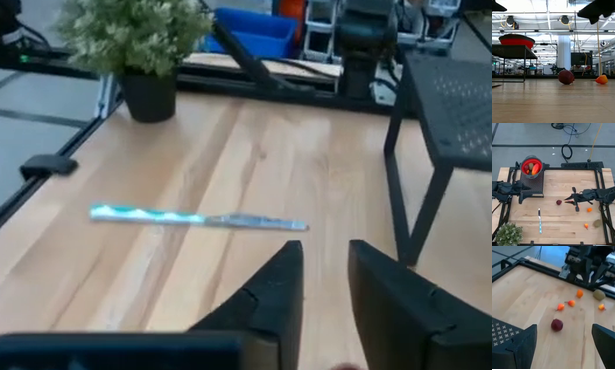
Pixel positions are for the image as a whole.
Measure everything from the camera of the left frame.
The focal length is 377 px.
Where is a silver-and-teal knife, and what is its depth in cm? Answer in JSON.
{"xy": [199, 219], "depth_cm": 40.3}
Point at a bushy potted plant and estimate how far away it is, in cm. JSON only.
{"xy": [134, 30], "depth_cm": 42.0}
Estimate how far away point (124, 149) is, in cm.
49.1
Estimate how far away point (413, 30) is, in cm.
203.0
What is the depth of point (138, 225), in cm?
39.1
